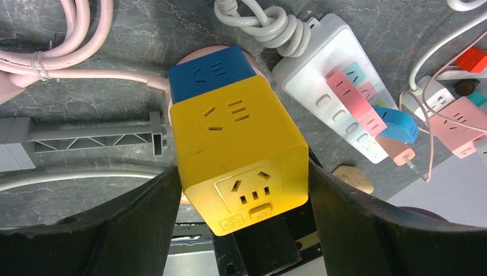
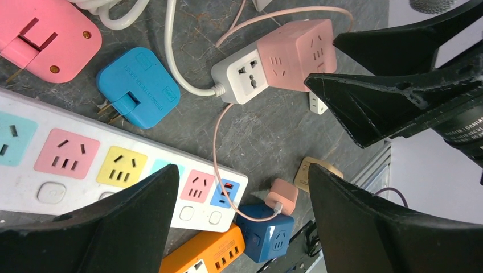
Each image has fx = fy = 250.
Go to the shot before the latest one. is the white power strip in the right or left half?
right
